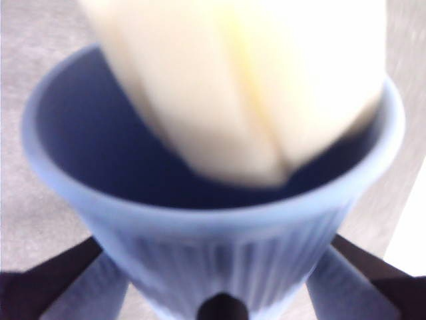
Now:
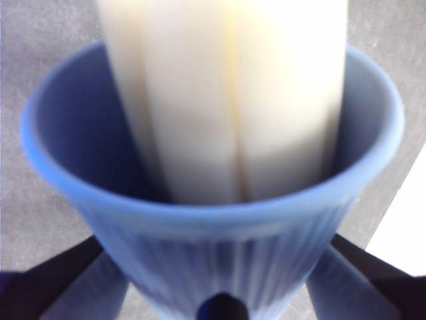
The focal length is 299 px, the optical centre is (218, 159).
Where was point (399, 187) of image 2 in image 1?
out of view
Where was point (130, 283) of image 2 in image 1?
on the gripper
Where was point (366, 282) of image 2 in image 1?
on the gripper
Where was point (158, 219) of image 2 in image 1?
moved
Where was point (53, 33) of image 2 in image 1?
out of view
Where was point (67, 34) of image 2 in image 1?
out of view
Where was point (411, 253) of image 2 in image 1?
out of view
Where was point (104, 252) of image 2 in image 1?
on the gripper
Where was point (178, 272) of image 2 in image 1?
on the gripper
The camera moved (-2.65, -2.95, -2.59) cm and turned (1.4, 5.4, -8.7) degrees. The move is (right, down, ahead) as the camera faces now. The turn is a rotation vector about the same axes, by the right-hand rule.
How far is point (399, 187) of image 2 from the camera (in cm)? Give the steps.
Match in image 1: out of view, so can't triangulate
Depth by eye ≈ 64.6 cm
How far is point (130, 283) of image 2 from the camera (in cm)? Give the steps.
Match in image 1: it moves with the camera, so can't triangulate
Depth by eye ≈ 5.6 cm
